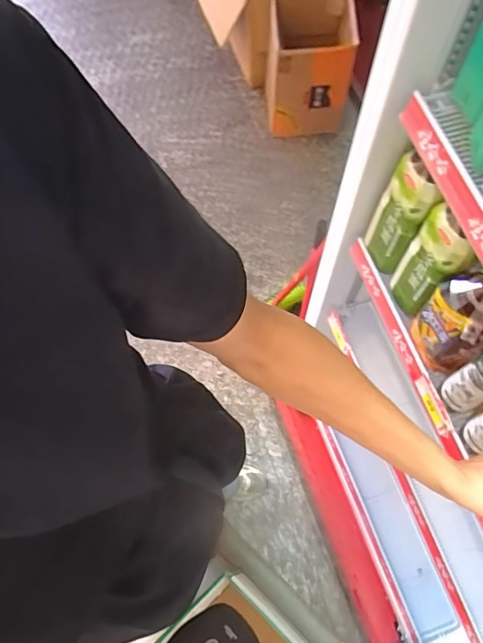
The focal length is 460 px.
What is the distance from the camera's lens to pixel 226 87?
7.738ft

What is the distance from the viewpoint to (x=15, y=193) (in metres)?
0.178

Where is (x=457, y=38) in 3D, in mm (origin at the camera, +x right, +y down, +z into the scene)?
(240, -292, 578)

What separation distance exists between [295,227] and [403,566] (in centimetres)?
131.1

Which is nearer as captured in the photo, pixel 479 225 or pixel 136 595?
pixel 136 595

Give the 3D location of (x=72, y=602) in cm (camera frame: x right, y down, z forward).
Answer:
(-14.0, 23.6, 33.6)

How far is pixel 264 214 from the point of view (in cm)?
198.7

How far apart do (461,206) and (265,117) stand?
1.827 meters

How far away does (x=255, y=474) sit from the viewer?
1477 millimetres

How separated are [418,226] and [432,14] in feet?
0.793

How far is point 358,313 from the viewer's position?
1069mm

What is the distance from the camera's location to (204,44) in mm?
2469

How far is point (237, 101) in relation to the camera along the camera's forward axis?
91.13 inches

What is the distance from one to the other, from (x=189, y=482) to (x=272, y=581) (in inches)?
16.79

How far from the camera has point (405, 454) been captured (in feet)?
1.435

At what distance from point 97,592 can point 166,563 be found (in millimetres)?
87

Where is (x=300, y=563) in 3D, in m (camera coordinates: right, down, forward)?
(0.195, 0.810, 1.349)

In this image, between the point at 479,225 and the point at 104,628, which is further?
the point at 479,225

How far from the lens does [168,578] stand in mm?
445

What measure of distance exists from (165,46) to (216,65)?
0.887 feet
